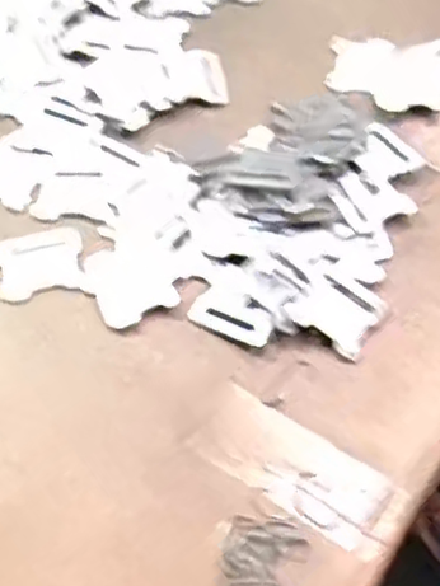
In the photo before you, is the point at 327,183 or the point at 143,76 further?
the point at 143,76

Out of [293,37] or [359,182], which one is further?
[293,37]

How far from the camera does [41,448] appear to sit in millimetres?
507

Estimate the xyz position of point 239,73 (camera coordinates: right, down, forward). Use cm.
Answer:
(1.5, -16.2, 62.3)

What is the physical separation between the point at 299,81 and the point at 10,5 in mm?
223

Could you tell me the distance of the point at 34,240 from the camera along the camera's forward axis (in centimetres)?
56.8

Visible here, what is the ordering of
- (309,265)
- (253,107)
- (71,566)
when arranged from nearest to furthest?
(71,566), (309,265), (253,107)

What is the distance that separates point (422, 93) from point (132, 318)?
261 millimetres

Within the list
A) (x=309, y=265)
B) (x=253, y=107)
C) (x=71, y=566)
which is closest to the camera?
(x=71, y=566)

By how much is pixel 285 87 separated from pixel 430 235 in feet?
0.514

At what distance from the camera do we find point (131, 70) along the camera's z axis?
0.624m

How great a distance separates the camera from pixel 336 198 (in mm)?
555

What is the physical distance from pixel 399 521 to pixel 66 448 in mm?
195

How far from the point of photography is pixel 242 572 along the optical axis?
460 millimetres

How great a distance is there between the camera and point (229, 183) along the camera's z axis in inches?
21.92

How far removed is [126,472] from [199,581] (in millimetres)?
74

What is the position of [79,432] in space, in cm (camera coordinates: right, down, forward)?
(-8.1, 8.2, 50.8)

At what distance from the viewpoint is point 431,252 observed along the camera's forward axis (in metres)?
0.542

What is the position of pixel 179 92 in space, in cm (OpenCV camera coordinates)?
(-2.8, -14.4, 60.9)

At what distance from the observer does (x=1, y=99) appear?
24.44 inches

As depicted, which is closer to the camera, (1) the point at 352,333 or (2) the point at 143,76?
(1) the point at 352,333

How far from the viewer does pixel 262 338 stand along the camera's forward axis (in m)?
0.516

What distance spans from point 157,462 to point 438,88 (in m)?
0.328
